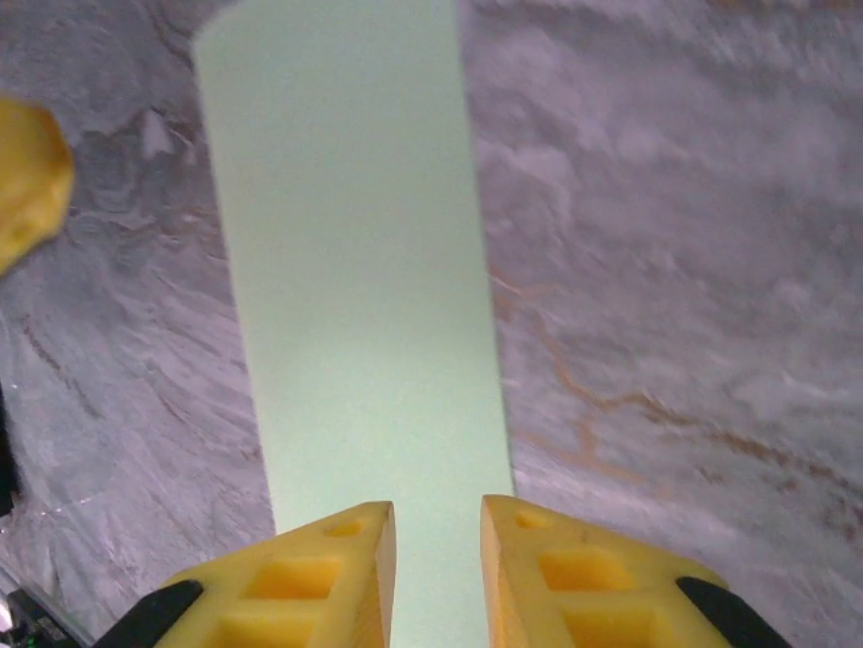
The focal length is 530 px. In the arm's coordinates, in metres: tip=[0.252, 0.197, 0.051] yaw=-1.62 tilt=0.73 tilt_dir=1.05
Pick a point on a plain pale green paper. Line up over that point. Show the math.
Plain pale green paper: pixel (333, 100)
Going straight down, the gripper lands at: (536, 460)
Error right in the image ≈ -0.059 m
Error up in the image ≈ 0.090 m
Image right, in the arm's axes = (cos(yaw), sin(yaw)) = (cos(-1.62), sin(-1.62)) = (-0.049, -0.999)
Image up, in the arm's axes = (-sin(yaw), cos(yaw)) = (0.999, -0.049)
Move = error right · image right + error up · image up = -0.059 · (-0.049, -0.999) + 0.090 · (0.999, -0.049) = (0.093, 0.055) m
New position = tip + move = (0.252, 0.197) + (0.093, 0.055) = (0.345, 0.252) m
Length of the move = √(0.093² + 0.055²) = 0.108 m
Lined up before the move (within 0.02 m)? 0.108 ≥ 0.02, so no
